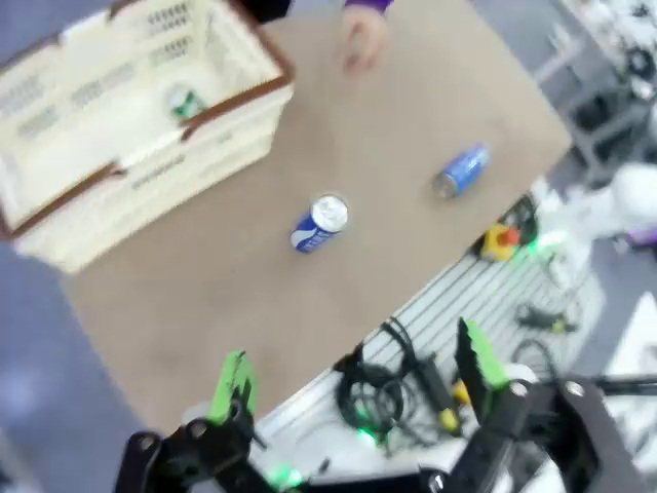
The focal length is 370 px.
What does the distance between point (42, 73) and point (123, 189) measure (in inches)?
9.46

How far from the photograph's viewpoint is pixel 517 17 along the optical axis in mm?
2677

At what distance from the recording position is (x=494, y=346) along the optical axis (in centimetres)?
80.4

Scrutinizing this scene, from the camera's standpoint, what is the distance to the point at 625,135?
1.945 m

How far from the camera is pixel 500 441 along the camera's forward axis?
7.3 centimetres

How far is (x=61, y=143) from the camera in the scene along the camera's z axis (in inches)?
19.21

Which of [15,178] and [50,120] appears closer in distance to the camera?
[15,178]

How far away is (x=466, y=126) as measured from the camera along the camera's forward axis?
74.7 cm

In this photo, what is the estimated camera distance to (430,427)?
27.14 inches

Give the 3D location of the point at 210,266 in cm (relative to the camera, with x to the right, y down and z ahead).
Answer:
(-17.4, 2.1, 53.0)

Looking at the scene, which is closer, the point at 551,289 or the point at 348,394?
the point at 348,394

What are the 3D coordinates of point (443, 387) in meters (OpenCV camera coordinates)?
(0.233, 0.274, 0.696)

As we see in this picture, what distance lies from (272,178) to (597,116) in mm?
2760

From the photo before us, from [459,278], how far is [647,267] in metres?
2.944

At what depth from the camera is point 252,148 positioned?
0.530 m

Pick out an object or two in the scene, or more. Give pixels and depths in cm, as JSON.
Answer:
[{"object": "Shopping basket", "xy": [133, 123], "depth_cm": 53.5}]

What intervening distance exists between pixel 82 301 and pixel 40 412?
3.579 ft

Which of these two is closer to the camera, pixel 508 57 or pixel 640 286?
pixel 508 57
